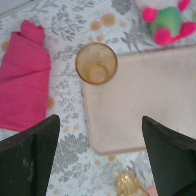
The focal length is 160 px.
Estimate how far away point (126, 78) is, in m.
0.453
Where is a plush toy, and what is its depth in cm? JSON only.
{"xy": [168, 20], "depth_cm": 39.1}
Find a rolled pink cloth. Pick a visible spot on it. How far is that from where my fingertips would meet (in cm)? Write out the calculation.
Where the fingertips would meet: pixel (100, 118), depth ≈ 14.9 cm
Rolled pink cloth: pixel (20, 77), depth ≈ 37.8 cm
Ahead = object depth - fingertip depth = 37.8 - 14.9 = 22.9 cm
Right of the fingertips ≈ -18.6 cm
Down from the fingertips ≈ -6.8 cm
Total distance = √(ahead² + right² + down²) = √(22.9² + (-18.6)² + (-6.8)²) = 30.3 cm
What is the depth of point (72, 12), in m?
0.453
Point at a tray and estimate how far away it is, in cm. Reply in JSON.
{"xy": [157, 98], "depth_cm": 45.4}
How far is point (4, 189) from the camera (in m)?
0.069
